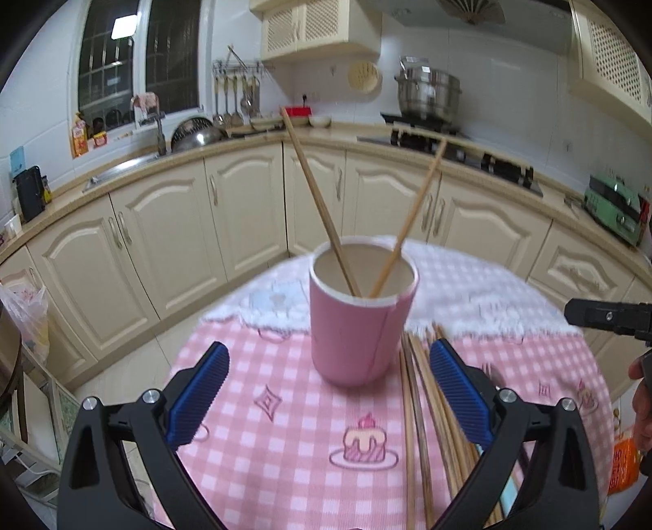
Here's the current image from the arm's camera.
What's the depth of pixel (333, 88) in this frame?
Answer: Roughly 135.3cm.
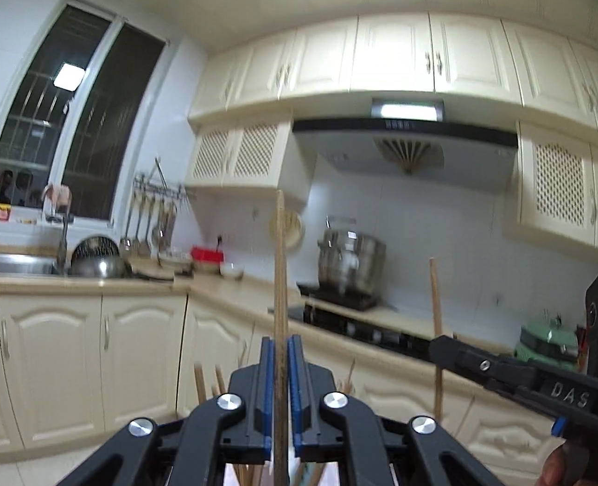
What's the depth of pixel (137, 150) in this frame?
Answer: Roughly 143.2cm.
